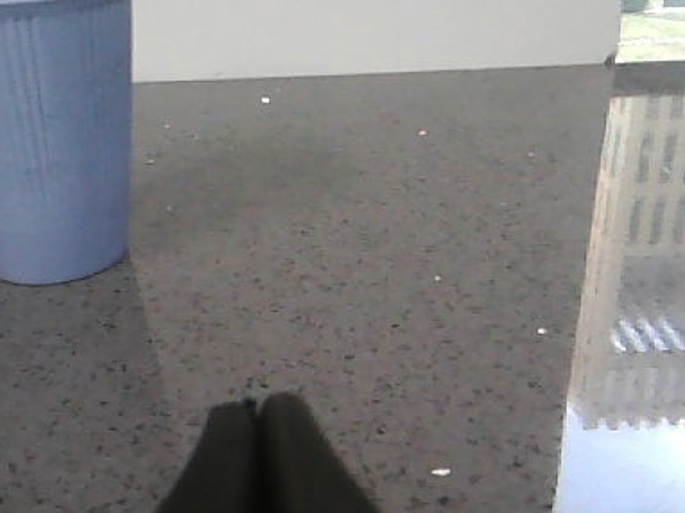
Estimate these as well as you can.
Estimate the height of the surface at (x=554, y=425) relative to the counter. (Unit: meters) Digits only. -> 0.00
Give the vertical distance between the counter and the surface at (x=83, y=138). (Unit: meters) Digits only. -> 0.06
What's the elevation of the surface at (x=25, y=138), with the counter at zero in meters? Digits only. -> 0.06
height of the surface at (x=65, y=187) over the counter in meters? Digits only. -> 0.04
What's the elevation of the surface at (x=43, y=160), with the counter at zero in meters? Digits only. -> 0.05
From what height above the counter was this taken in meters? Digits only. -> 0.16
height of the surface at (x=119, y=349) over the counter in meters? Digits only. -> 0.00
